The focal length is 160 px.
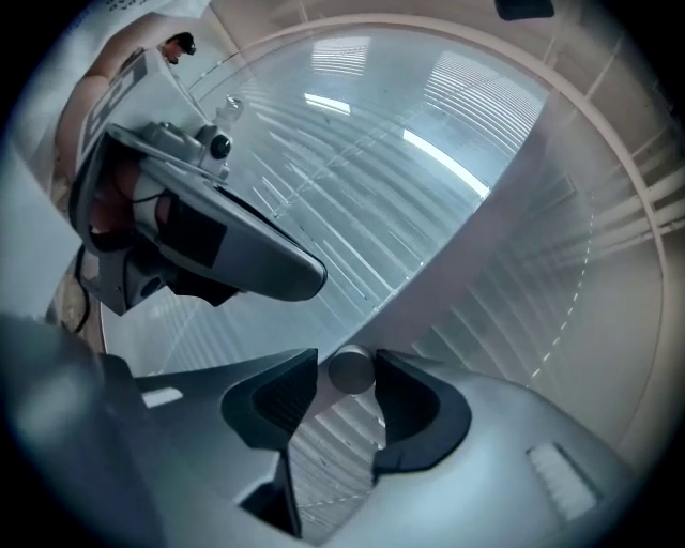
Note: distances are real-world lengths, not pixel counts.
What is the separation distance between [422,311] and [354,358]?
0.057 metres

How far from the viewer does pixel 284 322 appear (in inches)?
6.46

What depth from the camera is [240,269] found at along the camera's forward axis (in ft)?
0.206

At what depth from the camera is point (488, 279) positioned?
4.52 inches

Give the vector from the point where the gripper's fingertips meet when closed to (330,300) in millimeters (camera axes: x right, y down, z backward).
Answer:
(-6, -24, -52)

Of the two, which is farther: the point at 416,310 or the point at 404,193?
the point at 404,193

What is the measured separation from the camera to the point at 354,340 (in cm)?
10.8

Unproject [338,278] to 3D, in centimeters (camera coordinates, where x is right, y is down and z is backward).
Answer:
(-0.5, 0.8, -16.1)

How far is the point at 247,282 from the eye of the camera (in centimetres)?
6.7

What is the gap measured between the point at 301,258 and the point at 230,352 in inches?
7.65

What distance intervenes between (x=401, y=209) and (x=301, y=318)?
15.8cm

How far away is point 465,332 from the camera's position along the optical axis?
114mm

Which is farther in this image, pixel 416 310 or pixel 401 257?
pixel 401 257

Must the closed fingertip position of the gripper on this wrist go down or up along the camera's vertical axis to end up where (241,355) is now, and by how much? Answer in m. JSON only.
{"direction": "down", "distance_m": 0.052}

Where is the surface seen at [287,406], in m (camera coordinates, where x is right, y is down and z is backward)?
(-0.029, 0.069, -0.066)

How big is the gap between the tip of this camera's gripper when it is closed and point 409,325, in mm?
56

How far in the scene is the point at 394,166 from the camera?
17.8cm

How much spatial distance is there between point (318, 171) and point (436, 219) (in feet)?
0.533

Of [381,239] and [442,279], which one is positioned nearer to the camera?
[442,279]

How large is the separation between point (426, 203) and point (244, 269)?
0.180 meters

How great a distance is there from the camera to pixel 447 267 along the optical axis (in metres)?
0.109

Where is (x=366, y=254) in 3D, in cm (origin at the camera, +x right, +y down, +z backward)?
(2.3, -1.7, -16.1)

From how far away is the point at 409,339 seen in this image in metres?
0.108

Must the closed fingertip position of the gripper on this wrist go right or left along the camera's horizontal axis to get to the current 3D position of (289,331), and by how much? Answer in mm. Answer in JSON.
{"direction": "left", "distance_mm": 50}

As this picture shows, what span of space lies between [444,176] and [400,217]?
0.087 meters
